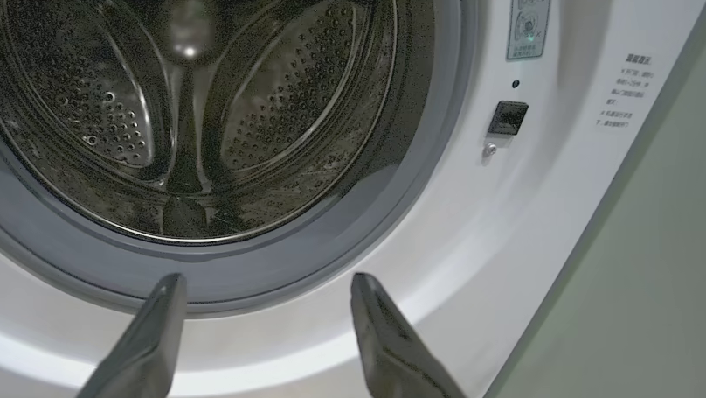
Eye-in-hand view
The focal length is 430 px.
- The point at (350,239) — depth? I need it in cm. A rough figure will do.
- around 31 cm
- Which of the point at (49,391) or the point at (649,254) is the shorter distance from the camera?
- the point at (49,391)
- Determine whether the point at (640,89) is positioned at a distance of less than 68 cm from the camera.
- yes
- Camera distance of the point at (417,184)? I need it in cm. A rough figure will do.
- around 30 cm
